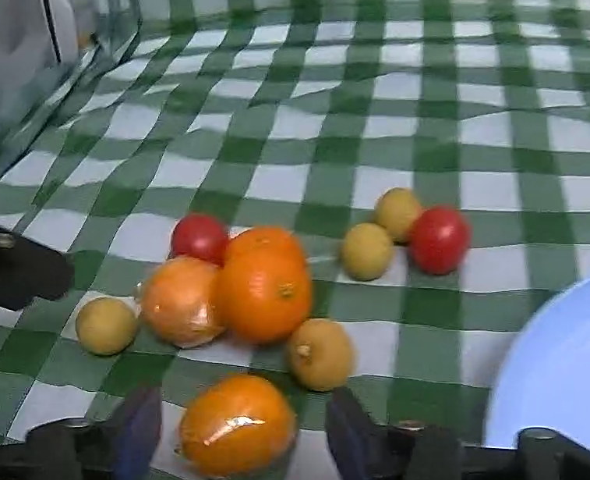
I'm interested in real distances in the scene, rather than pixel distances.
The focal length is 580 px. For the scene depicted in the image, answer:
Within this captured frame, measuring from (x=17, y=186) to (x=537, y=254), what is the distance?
0.319m

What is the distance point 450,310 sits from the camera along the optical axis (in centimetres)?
26.0

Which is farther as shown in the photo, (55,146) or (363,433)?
(55,146)

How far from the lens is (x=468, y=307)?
10.22 inches

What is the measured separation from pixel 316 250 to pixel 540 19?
34.7cm

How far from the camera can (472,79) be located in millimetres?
414

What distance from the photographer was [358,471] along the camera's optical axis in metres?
0.095

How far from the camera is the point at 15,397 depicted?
0.757 feet

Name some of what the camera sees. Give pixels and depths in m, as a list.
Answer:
- plastic-wrapped orange (238, 425): 0.191 m

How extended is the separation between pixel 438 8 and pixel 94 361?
0.430 metres

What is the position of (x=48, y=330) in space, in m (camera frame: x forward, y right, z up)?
(0.262, -0.118, -0.043)

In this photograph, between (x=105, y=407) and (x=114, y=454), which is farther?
(x=105, y=407)

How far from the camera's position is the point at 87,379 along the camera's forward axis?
0.239 m

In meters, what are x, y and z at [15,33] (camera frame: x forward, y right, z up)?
(0.426, -0.229, 0.175)

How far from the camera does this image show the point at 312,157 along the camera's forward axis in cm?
35.5

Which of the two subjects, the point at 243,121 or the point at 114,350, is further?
the point at 243,121

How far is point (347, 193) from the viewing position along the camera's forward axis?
330 millimetres
